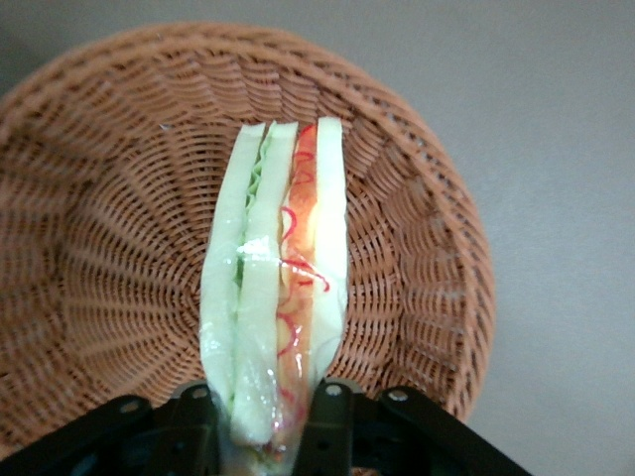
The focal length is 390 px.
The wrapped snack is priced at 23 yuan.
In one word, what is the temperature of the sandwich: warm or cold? Unknown
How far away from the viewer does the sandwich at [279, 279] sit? 0.124 meters.
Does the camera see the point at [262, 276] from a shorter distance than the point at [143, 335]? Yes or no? Yes.
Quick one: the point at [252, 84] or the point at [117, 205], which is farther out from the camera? The point at [117, 205].
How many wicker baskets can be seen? Just one
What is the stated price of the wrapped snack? The stated price is 23 yuan.
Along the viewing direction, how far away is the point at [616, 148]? 0.237 meters.
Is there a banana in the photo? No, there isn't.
